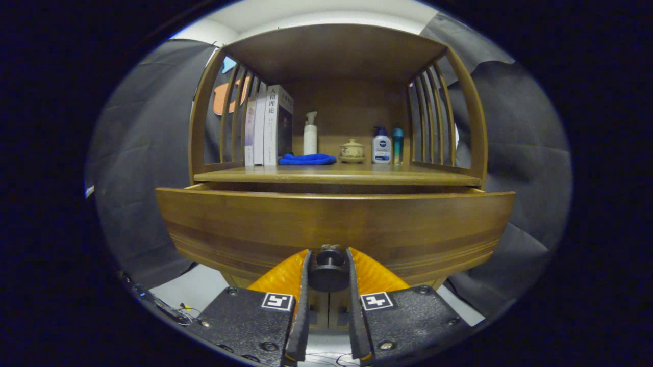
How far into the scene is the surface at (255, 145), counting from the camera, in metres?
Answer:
0.410 metres
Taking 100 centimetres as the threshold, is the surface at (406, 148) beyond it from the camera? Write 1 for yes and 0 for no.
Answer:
0
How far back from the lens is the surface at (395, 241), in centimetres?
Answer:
16.8 centimetres
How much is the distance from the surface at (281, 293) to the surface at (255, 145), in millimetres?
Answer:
430 millimetres
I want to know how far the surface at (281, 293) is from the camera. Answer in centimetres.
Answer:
7.6 centimetres
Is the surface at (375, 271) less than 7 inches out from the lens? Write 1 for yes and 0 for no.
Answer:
1
